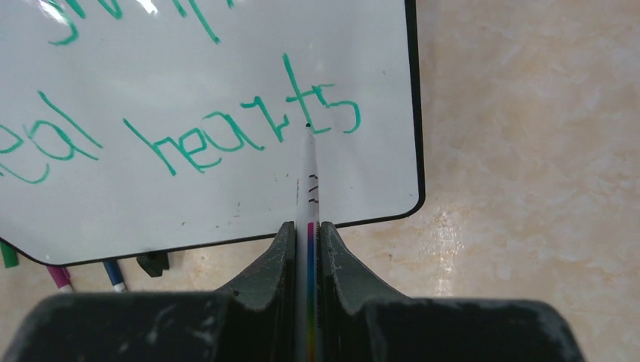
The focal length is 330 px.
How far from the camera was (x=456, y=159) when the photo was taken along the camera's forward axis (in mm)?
312

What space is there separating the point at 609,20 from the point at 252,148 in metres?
0.336

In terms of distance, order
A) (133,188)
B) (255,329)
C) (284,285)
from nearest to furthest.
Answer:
(255,329), (284,285), (133,188)

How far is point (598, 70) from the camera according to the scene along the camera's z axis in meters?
0.292

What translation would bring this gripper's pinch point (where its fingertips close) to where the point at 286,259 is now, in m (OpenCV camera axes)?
(-0.006, 0.002, -0.055)

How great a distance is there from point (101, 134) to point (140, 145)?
0.088 ft

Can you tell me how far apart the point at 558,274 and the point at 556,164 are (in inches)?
4.01

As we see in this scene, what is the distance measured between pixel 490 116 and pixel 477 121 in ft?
0.040

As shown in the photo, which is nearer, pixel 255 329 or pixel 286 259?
pixel 255 329

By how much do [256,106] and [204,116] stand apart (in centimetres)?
3.8

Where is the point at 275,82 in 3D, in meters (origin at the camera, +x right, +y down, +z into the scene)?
(-0.028, -0.063, 0.203)

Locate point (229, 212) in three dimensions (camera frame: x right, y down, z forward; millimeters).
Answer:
(-82, 26, 291)

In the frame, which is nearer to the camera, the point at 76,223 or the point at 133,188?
the point at 133,188

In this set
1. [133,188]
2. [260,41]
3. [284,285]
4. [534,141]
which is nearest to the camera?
[284,285]

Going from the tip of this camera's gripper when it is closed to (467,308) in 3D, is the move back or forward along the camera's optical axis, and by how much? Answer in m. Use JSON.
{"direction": "back", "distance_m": 0.115}

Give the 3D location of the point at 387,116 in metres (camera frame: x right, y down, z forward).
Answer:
(0.044, -0.044, 0.216)

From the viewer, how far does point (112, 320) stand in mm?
32

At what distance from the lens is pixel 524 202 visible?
0.987 feet

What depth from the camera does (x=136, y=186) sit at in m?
0.271

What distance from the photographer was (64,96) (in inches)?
8.41

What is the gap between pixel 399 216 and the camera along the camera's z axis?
0.934ft

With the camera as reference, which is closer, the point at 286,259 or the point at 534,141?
the point at 286,259

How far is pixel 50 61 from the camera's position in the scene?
197 millimetres

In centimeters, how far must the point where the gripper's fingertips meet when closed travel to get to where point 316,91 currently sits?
9.7

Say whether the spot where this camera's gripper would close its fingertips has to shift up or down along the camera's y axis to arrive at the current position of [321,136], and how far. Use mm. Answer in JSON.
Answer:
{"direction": "up", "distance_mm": 54}

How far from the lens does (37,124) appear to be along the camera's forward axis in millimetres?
229

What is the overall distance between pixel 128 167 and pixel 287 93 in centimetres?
14.6
